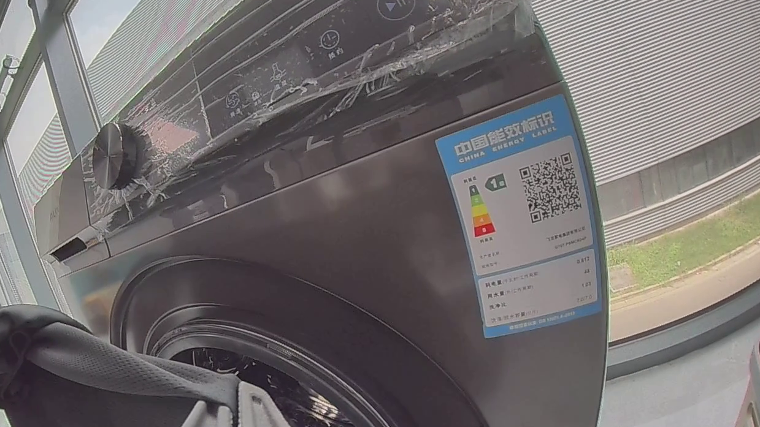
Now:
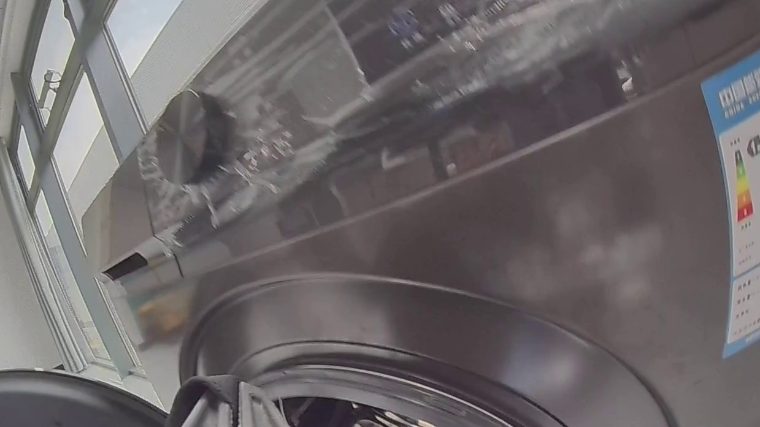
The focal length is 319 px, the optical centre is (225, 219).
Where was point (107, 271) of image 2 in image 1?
[54, 253]
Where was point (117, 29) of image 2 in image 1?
[81, 17]
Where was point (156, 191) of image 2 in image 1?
[92, 191]
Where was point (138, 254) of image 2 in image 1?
[79, 239]
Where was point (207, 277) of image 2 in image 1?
[126, 258]
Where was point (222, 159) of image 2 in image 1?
[134, 174]
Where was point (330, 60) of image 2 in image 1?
[195, 119]
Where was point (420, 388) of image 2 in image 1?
[262, 337]
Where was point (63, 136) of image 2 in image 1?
[17, 122]
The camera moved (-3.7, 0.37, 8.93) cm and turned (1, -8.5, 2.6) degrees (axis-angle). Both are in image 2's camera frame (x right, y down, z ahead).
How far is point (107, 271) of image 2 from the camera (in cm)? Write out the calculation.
Match in image 1: (54, 253)
Lens distortion: too large to triangulate
Depth ≈ 36.7 cm
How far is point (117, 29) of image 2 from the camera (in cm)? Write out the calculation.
Match in image 1: (81, 17)
Lens distortion: too large to triangulate
Depth ≈ 140.9 cm
